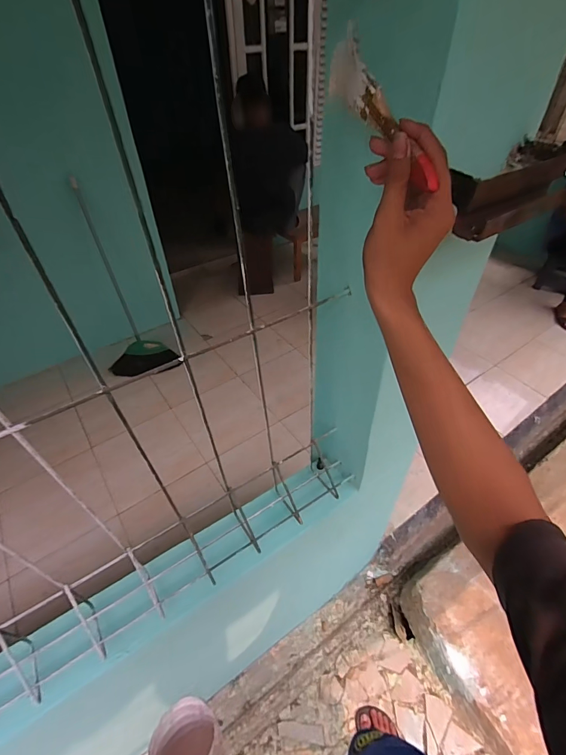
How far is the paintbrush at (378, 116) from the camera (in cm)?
31.9
